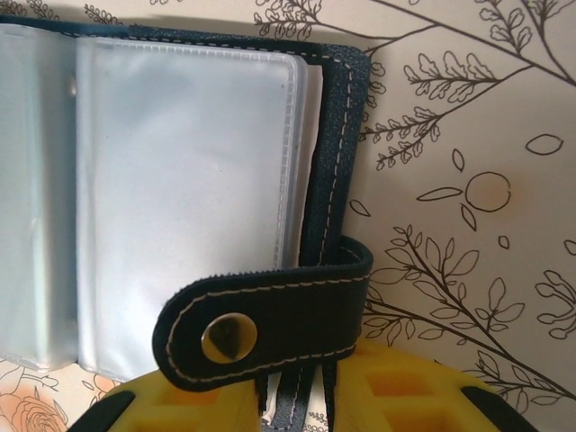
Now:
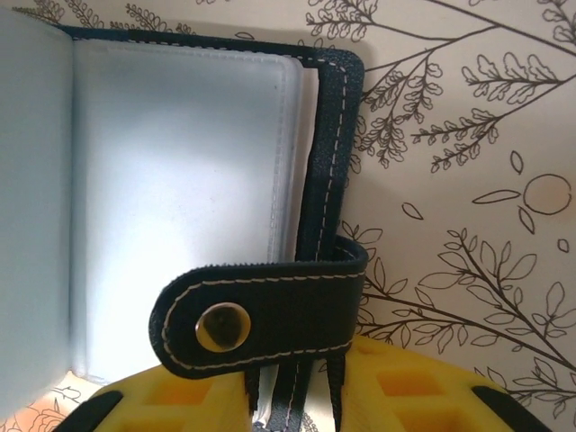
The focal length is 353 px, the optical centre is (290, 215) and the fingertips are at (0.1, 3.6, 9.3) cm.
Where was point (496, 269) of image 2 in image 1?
[440, 265]
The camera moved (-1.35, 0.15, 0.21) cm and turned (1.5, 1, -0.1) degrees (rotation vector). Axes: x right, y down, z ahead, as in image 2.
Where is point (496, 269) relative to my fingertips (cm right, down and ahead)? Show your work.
Match in image 1: (440, 265)
Lens distortion: small
With the camera's turn undone = (440, 265) rotated by (-1.5, -1, 0.1) degrees = (433, 274)
Shift in x = 433 - 496 = -63 px
Pixels from centre = 433 - 290 = 143 px
Depth = (focal length · move right - pixels from centre · move ahead) / shift = (353 · (-1.35) - 143 · 0.21) / (-63) = (-476.55 - 30.03) / (-63) = -506.58 / (-63) = 8.0 cm
Right of the camera = (x - centre x) · depth / focal length = (496 - 290) · 8.0 / 353 = 4.7 cm
Down from the camera = (y - centre y) · depth / focal length = (269 - 215) · 8.0 / 353 = 1.2 cm
Offset = (right, down, depth) - fingertips = (4.7, 1.2, 8.0) - (0.1, 3.6, 9.3) = (4.6, -2.4, -1.3) cm
Between the fingers? no
